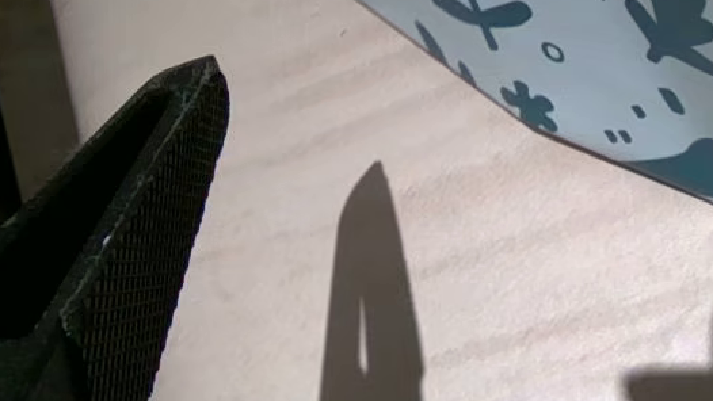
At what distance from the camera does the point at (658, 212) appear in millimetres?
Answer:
Roughly 150 mm.
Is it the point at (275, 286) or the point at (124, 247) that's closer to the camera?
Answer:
The point at (124, 247) sits closer.
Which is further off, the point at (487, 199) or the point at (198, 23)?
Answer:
The farther one is the point at (198, 23).
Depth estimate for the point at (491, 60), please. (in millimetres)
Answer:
The camera is 154 mm from the point at (491, 60).
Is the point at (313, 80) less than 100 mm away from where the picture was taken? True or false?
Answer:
False.
